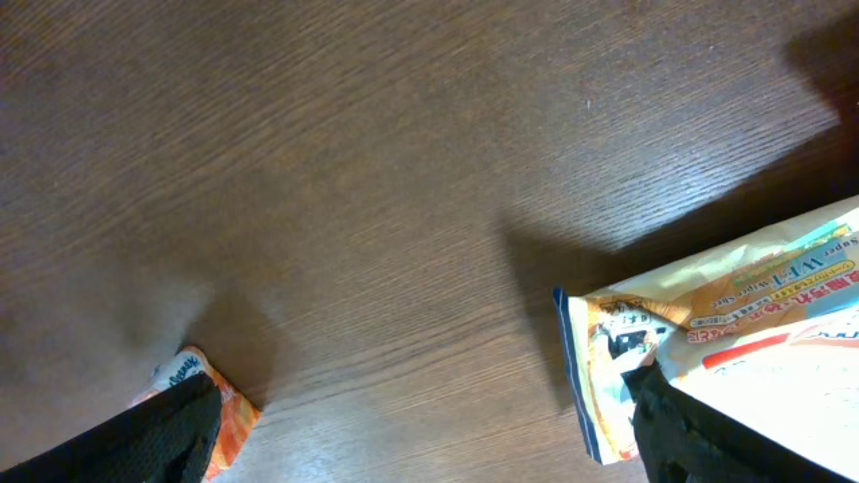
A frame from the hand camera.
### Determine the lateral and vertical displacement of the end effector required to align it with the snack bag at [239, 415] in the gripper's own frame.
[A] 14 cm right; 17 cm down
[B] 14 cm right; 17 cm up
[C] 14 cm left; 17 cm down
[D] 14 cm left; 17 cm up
C

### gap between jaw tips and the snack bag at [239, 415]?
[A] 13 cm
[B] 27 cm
B

